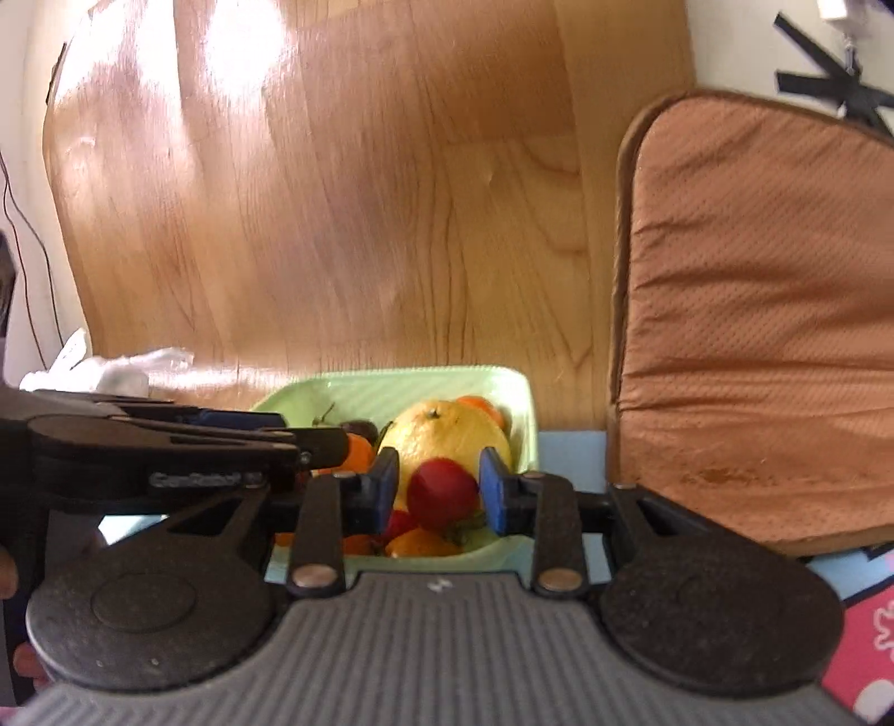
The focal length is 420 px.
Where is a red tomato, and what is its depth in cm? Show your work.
Position in the image: (442, 495)
Endpoints: (416, 524), (465, 469)
Size in the image = √((465 - 416)² + (524 - 469)²) = 74 px
Actual size ≈ 2.8 cm
Distance = focal length × actual size / size in the image = 420 × 2.8 / 74 = 15.9 cm
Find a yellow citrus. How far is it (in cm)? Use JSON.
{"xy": [442, 433], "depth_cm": 18.4}
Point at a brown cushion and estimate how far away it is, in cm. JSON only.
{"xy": [755, 335], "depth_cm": 23.0}
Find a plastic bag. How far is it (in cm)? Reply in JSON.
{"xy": [118, 371], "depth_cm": 33.5}
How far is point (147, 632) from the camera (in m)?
0.04
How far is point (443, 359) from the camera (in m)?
0.34
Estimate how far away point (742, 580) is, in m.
0.04
